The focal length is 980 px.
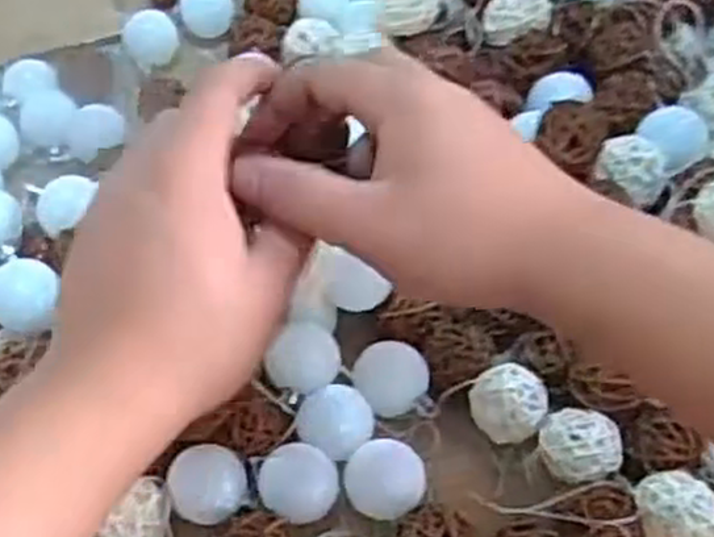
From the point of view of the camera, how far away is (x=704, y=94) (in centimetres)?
57.5

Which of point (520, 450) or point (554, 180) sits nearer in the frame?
point (554, 180)

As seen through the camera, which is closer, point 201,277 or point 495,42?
point 201,277

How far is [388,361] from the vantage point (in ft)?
1.694

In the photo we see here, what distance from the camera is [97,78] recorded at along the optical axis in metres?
0.686

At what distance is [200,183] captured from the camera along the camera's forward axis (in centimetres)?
34.7

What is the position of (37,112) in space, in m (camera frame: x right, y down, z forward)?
(-0.218, -0.106, 0.663)

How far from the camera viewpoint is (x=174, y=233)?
1.097ft

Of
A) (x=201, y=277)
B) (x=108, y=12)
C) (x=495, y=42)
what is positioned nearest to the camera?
(x=201, y=277)

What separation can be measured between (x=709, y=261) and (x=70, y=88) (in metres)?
0.482

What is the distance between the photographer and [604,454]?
475 mm

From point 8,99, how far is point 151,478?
326 millimetres

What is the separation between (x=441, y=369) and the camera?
0.514m

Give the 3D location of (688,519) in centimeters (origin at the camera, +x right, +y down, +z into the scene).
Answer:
(15.0, 11.4, 45.3)

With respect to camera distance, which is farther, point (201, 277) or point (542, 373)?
point (542, 373)

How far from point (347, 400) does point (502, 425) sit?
7.8 centimetres

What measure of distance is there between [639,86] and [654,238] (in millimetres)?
276

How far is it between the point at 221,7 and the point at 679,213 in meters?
0.373

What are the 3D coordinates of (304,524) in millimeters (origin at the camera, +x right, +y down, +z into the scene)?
(-26, 128, 483)

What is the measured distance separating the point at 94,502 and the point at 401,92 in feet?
0.585

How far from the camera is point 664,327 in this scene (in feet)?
1.108

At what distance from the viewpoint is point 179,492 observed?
1.529 feet

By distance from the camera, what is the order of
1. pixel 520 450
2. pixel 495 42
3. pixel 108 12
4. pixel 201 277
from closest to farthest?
1. pixel 201 277
2. pixel 520 450
3. pixel 495 42
4. pixel 108 12
